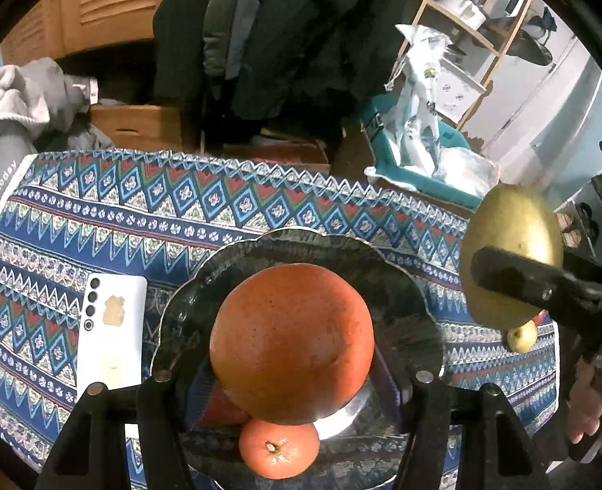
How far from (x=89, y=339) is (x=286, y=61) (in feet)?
1.55

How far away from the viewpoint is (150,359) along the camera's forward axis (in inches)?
7.08

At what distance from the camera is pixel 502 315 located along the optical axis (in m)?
0.09

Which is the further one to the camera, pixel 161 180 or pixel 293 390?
pixel 161 180

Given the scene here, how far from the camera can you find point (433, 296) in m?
0.28

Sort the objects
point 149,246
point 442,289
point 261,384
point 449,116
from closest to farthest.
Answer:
point 261,384 → point 149,246 → point 442,289 → point 449,116

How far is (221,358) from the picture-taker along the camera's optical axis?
74mm

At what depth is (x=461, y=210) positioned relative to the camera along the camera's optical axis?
0.53m

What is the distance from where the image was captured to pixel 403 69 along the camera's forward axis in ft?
1.14

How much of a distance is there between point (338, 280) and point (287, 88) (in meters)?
0.44

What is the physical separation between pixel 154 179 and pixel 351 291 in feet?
0.86

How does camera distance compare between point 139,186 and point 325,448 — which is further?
point 139,186

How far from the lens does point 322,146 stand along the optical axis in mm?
713

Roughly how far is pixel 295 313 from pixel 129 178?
0.28 meters

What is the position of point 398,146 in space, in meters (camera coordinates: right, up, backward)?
(0.217, 0.223, -0.501)

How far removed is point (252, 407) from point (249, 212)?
22.5cm

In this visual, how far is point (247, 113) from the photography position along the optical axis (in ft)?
1.34

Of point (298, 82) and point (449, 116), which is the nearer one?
point (298, 82)

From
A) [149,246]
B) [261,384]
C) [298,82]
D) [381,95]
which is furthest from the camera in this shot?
[381,95]

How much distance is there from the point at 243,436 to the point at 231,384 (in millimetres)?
114

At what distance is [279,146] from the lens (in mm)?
694

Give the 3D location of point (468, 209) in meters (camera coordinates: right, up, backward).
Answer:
(0.417, 0.096, -0.520)

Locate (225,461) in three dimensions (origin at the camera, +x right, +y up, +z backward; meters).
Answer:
(-0.065, -0.188, -0.151)
